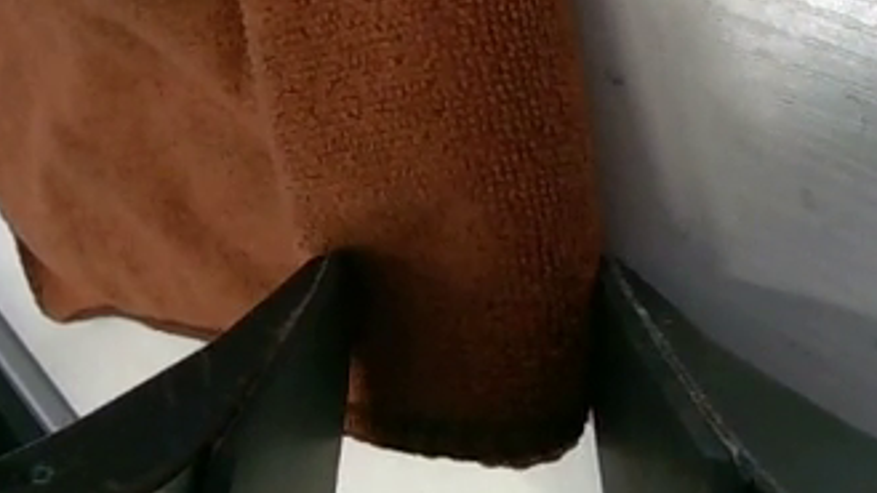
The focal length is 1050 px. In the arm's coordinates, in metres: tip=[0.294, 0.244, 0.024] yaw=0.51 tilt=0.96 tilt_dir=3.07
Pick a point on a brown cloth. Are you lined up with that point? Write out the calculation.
Brown cloth: at (270, 43)
Spot straight below the gripper: (467, 281)
Gap right in the picture ≈ -0.033 m
Gap up in the picture ≈ 0.030 m
Picture right, in the arm's axes = (cos(yaw), sin(yaw)) = (cos(0.51), sin(0.51)) = (0.873, 0.488)
Picture up, in the arm's axes = (-sin(yaw), cos(yaw)) = (-0.488, 0.873)
Move = gap right × picture right + gap up × picture up = -0.033 × (0.873, 0.488) + 0.030 × (-0.488, 0.873) = (-0.043, 0.010) m
Target = tip + move = (0.294, 0.244) + (-0.043, 0.010) = (0.251, 0.254) m
Distance to move = √((-0.043)² + 0.010²) = 0.044 m
Lined up (within 0.02 m)? 0.044 ≥ 0.02, so no
